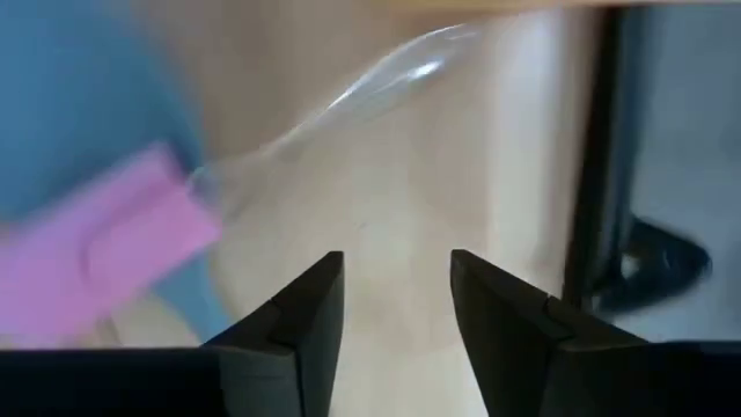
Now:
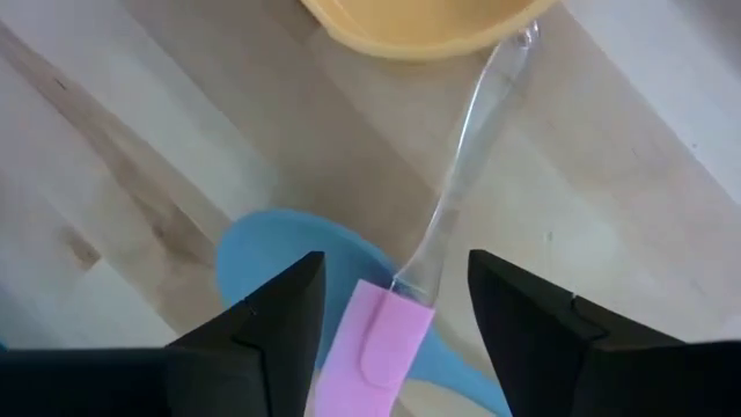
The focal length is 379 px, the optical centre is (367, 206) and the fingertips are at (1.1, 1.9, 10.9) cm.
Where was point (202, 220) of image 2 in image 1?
out of view
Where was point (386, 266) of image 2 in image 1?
[192, 153]
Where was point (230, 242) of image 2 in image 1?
out of view
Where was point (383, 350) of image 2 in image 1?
[133, 239]
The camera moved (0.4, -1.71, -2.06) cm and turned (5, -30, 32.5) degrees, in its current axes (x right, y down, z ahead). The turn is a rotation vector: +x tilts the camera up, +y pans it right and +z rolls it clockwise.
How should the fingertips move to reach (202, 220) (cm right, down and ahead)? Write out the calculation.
In image 1: out of view, so can't triangulate
Estimated depth ≈ 17.0 cm
Right of the camera = (x − centre x) × depth / focal length = (202 − 367) × 17.0 / 379 = -7.4 cm
Down from the camera = (y − centre y) × depth / focal length = (220 − 206) × 17.0 / 379 = 0.6 cm
Offset = (right, down, depth) − fingertips = (-7.4, 0.6, 17.0) − (1.1, 1.9, 10.9) = (-8.5, -1.3, 6.1) cm
Between the fingers? no
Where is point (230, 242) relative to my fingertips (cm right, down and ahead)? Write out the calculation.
In image 1: out of view, so can't triangulate
Estimated depth ≈ 15.1 cm
Right of the camera = (x − centre x) × depth / focal length = (230 − 367) × 15.1 / 379 = -5.5 cm
Down from the camera = (y − centre y) × depth / focal length = (242 − 206) × 15.1 / 379 = 1.4 cm
Offset = (right, down, depth) − fingertips = (-5.5, 1.4, 15.1) − (1.1, 1.9, 10.9) = (-6.6, -0.5, 4.2) cm
Between the fingers? no
